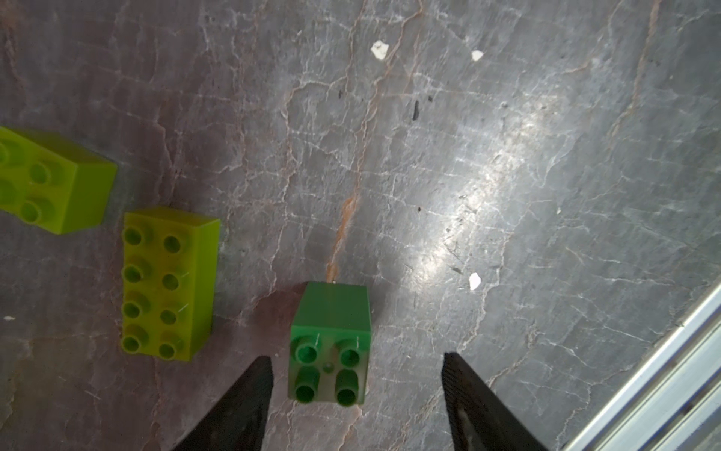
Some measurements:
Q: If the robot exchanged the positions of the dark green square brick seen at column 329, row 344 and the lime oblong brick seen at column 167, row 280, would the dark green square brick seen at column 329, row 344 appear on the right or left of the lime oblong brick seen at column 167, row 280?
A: left
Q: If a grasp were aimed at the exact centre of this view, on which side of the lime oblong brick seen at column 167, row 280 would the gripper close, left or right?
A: right
